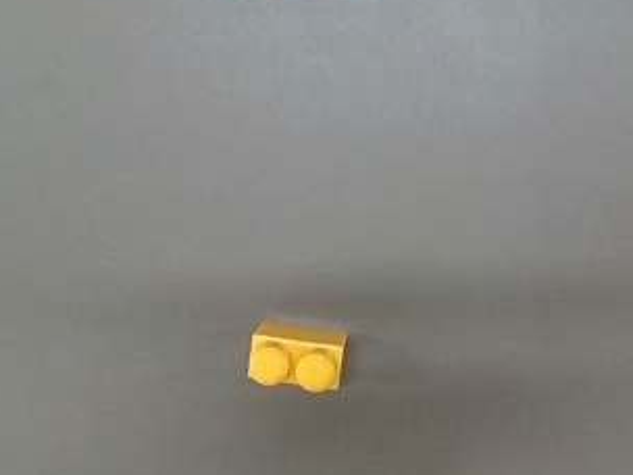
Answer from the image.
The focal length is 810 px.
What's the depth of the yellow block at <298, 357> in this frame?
55.0 cm.
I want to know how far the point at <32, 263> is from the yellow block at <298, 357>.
Somewhere around 20.7 cm.
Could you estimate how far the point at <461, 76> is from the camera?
Looks like 54.8 cm.
